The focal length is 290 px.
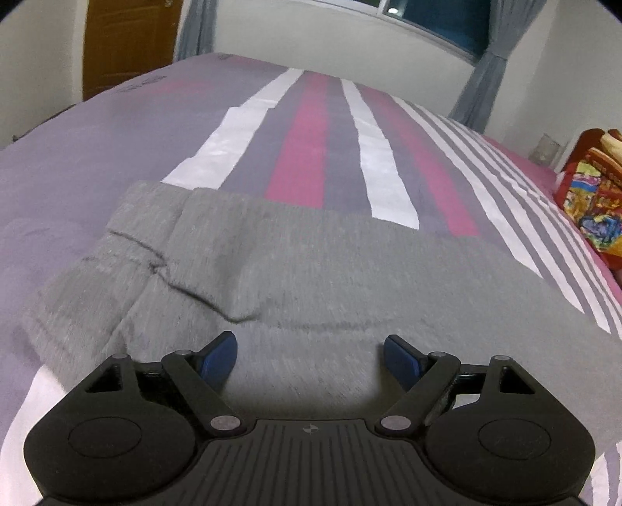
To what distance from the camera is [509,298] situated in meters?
0.224

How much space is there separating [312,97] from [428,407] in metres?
0.645

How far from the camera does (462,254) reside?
0.801 ft

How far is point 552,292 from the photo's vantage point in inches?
10.21

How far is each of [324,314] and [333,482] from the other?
0.127 meters

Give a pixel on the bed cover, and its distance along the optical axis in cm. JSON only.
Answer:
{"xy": [311, 129], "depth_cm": 39.6}

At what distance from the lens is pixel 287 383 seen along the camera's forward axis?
0.443 ft

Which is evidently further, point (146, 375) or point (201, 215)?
point (201, 215)

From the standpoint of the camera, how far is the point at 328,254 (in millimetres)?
205

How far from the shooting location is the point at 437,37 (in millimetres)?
1288

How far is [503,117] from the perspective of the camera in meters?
1.582

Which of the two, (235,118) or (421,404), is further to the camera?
(235,118)

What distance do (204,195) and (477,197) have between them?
38.8 cm

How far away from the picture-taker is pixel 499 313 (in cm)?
20.8

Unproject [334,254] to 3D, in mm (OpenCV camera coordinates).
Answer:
(18, -9, 206)

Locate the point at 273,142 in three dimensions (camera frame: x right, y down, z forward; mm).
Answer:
(-43, -153, 329)

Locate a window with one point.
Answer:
[439,19]

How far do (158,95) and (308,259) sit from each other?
0.454m

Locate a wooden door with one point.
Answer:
(128,42)

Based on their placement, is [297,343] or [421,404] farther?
[297,343]
